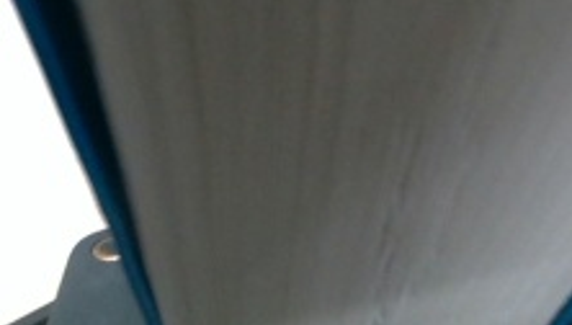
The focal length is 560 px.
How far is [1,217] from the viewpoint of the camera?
0.940 ft

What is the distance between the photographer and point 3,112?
344 mm

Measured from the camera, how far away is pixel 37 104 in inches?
13.83

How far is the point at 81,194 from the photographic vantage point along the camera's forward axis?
0.301 meters

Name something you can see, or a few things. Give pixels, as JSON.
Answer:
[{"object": "white page block", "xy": [382, 101]}]

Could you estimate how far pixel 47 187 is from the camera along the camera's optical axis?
0.303m

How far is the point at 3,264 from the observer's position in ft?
0.877

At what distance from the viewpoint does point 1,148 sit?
0.321 metres

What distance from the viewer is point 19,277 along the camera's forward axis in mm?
263

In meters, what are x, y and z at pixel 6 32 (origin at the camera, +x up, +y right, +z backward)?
(0.099, -0.213, -0.408)
